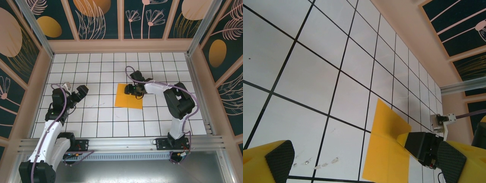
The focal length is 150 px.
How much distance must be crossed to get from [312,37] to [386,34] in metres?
0.31

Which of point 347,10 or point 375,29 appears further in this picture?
point 375,29

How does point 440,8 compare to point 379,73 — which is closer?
point 379,73

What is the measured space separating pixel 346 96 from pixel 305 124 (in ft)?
0.34

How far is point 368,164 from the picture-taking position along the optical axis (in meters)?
0.32

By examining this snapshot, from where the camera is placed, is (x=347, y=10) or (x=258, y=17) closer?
(x=258, y=17)

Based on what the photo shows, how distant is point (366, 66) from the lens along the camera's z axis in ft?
1.27

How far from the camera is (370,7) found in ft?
1.54

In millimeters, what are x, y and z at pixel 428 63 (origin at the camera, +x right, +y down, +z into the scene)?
(322, -143, 744)

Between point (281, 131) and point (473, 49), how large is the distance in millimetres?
774

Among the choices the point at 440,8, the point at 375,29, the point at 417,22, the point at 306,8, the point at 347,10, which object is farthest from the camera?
the point at 417,22

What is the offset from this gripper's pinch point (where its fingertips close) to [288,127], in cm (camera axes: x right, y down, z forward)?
(-11.0, 1.7, 12.2)

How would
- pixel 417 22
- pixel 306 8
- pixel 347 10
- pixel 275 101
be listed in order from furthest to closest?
pixel 417 22 → pixel 347 10 → pixel 306 8 → pixel 275 101

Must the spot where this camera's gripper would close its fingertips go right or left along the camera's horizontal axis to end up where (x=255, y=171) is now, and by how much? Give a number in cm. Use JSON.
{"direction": "left", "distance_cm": 4.8}

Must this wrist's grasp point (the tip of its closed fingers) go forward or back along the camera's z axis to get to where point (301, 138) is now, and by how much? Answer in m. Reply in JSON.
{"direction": "forward", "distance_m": 0.133}

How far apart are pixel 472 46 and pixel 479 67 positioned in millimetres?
166

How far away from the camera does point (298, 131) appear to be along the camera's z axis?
22.4cm

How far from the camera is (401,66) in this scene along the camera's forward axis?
0.55 m

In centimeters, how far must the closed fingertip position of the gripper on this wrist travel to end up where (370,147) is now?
25.5

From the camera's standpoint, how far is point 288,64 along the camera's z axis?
23.6 centimetres

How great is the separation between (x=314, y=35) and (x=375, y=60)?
7.37 inches

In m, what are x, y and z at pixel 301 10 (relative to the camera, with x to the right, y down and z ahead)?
(-0.116, -0.152, 0.276)

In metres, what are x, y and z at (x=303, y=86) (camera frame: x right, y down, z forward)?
(-0.100, -0.009, 0.246)

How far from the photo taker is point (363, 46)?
39.5cm

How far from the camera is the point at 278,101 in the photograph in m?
0.21

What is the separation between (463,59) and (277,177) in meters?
0.83

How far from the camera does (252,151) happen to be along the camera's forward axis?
0.07 meters
